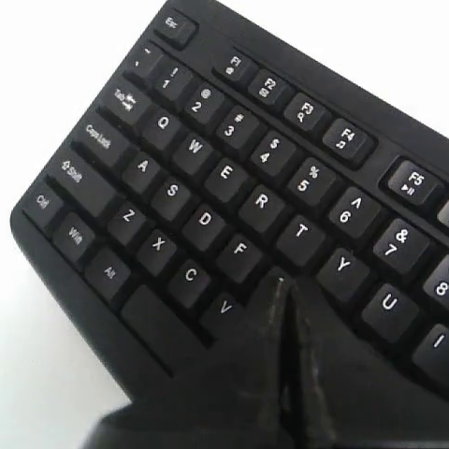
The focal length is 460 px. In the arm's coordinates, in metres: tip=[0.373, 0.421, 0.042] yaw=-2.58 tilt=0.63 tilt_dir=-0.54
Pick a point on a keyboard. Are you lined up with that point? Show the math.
Keyboard: pixel (224, 166)
Going straight down, the gripper lands at: (317, 327)
Gap right in the image ≈ -0.037 m
Gap up in the image ≈ 0.059 m
Image right, in the arm's axes = (cos(yaw), sin(yaw)) = (cos(-2.58), sin(-2.58)) = (-0.846, -0.533)
Image up, in the arm's axes = (-sin(yaw), cos(yaw)) = (0.533, -0.846)
Move = gap right · image right + gap up · image up = -0.037 · (-0.846, -0.533) + 0.059 · (0.533, -0.846) = (0.063, -0.030) m
Target = tip + move = (0.373, 0.421) + (0.063, -0.030) = (0.436, 0.391) m
Length of the move = √(0.063² + (-0.030)²) = 0.070 m
Lined up (within 0.02 m)? 0.070 ≥ 0.02, so no
